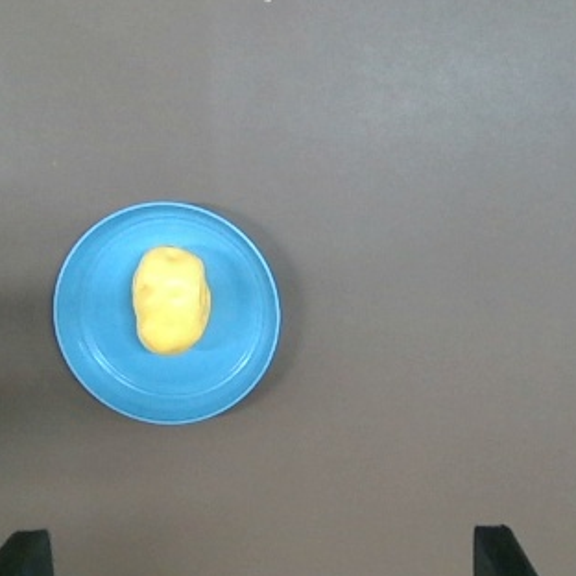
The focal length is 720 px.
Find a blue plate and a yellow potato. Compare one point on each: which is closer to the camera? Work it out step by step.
Blue plate: at (185, 388), depth ≈ 64.7 cm
Yellow potato: at (172, 296), depth ≈ 58.6 cm
Depths: 58.6 < 64.7
Answer: yellow potato
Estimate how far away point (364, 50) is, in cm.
61.1
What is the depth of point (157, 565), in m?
0.69
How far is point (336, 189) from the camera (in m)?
0.63
